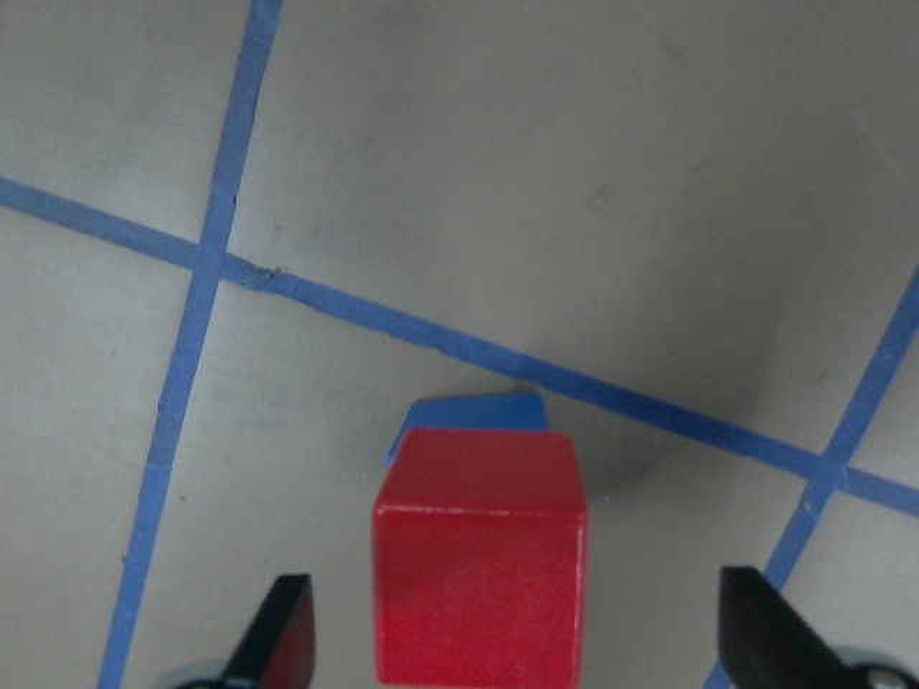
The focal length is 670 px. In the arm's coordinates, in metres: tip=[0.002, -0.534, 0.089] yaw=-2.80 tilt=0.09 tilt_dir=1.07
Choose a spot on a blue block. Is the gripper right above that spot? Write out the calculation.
Blue block: at (511, 409)
Spot straight below the gripper: (511, 584)
Gap right in the picture ~ 0.001 m
Gap up in the picture ~ 0.023 m
Picture right, in the arm's axes = (cos(yaw), sin(yaw)) = (cos(-2.80), sin(-2.80)) = (-0.942, -0.335)
Picture up, in the arm's axes = (-sin(yaw), cos(yaw)) = (0.335, -0.942)
Move = gap right * picture right + gap up * picture up = 0.001 * (-0.942, -0.335) + 0.023 * (0.335, -0.942) = (0.007, -0.022) m
Target = tip + move = (0.002, -0.534) + (0.007, -0.022) = (0.009, -0.556) m
Length of the move = sqrt(0.007**2 + (-0.022)**2) = 0.023 m
Lined up (within 0.02 m)? 0.023 >= 0.02, so no
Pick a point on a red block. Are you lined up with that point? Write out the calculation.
Red block: at (480, 510)
Spot straight below the gripper: (511, 584)
Gap right in the picture ~ -0.007 m
Gap up in the picture ~ 0.023 m
Picture right, in the arm's axes = (cos(yaw), sin(yaw)) = (cos(-2.80), sin(-2.80)) = (-0.942, -0.335)
Picture up, in the arm's axes = (-sin(yaw), cos(yaw)) = (0.335, -0.942)
Move = gap right * picture right + gap up * picture up = -0.007 * (-0.942, -0.335) + 0.023 * (0.335, -0.942) = (0.014, -0.019) m
Target = tip + move = (0.002, -0.534) + (0.014, -0.019) = (0.016, -0.553) m
Length of the move = sqrt(0.014**2 + (-0.019)**2) = 0.024 m
Lined up (within 0.02 m)? 0.024 >= 0.02, so no
